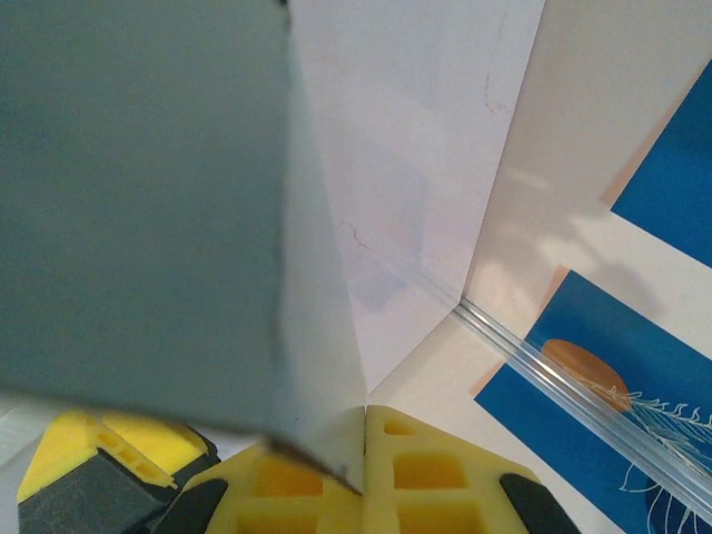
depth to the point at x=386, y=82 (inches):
11
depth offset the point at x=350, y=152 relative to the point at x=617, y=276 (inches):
-10
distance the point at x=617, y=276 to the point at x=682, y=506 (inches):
17
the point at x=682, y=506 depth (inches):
27
